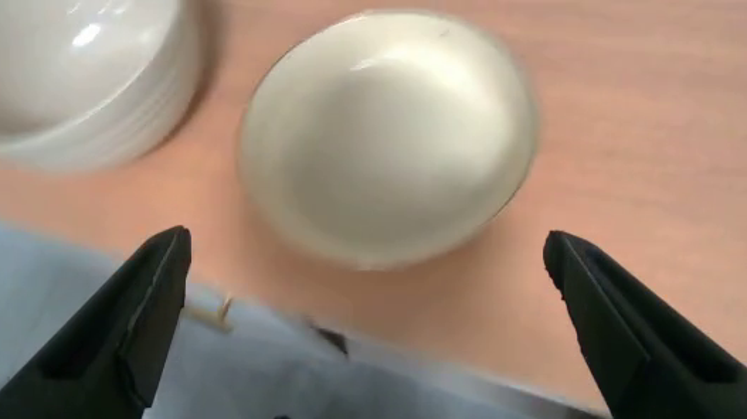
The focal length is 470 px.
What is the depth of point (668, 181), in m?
0.224
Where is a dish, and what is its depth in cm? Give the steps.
Pixel: (390, 135)
Endpoints: (286, 239), (491, 35)
Apparent span = √((491 - 286)² + (239 - 35)²) = 289 px
Actual span ≈ 14.9 cm
Distance from the camera = focal length · actual span / apparent span = 470 · 14.9 / 289 = 24.2 cm
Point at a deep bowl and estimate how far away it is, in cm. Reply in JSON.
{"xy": [47, 71], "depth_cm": 26.8}
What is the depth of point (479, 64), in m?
0.240
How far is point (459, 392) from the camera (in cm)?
90.5
